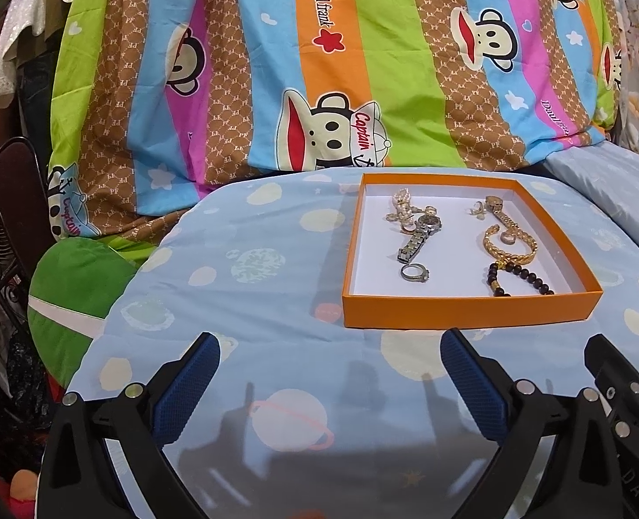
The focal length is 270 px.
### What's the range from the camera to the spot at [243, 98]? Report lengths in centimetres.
47.6 centimetres

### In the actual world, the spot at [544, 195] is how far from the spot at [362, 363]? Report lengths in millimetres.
381 millimetres

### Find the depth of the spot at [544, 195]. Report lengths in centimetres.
29.8 centimetres

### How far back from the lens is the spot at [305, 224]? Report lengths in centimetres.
29.1 centimetres

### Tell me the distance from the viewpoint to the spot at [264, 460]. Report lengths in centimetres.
11.3 centimetres

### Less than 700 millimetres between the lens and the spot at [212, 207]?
yes

